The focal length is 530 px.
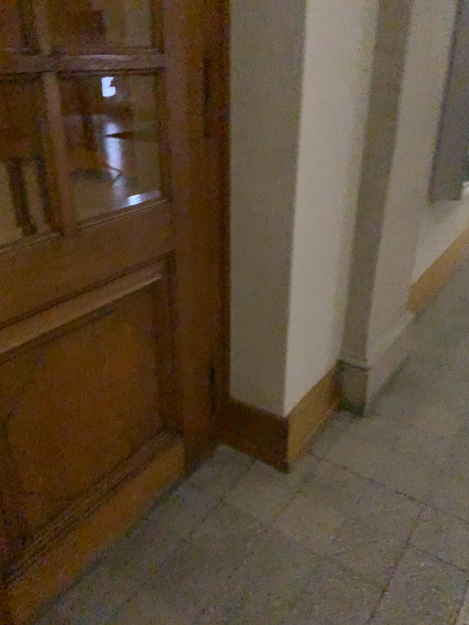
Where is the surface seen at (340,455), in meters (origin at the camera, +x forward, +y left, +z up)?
(2.08, -0.42, -0.56)

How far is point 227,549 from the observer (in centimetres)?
169

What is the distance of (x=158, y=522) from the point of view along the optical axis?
1.79 meters

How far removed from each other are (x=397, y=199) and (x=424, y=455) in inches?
40.5

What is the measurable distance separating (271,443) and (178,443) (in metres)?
0.38

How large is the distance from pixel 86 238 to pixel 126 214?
0.49 ft

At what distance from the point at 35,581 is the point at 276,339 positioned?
40.1 inches

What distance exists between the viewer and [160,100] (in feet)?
4.69

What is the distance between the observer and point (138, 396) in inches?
63.6

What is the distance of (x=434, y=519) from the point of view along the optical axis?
70.6 inches

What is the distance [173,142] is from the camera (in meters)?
1.46

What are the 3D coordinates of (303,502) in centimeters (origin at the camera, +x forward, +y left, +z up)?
(186, -24, -67)

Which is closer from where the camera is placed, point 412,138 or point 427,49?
point 427,49

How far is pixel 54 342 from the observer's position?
50.5 inches

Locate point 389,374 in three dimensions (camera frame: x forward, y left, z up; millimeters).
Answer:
(2585, -765, -304)

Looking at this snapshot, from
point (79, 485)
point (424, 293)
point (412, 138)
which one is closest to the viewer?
point (79, 485)

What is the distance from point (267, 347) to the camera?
1.90 metres

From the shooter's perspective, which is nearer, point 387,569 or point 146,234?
point 146,234

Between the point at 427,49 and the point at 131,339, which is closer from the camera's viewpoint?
the point at 131,339

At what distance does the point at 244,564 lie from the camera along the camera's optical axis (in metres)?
1.64

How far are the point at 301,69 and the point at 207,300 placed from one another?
2.60 feet

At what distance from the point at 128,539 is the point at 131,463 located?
0.93 ft

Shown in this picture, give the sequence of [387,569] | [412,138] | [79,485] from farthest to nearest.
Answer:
[412,138], [387,569], [79,485]
